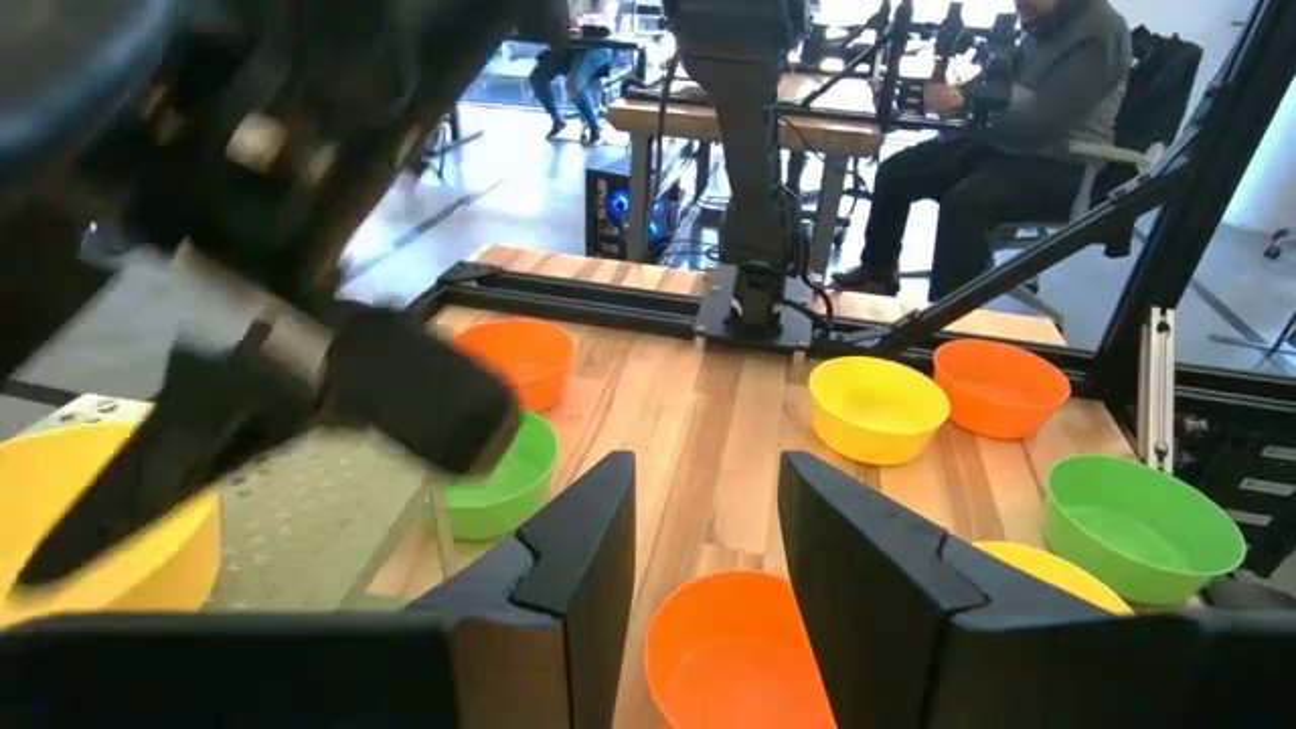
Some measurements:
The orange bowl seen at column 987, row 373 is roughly 118mm across.
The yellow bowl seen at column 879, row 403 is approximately 121mm in width.
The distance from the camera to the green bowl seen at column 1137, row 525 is 510mm.
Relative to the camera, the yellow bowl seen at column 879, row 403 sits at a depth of 630mm.
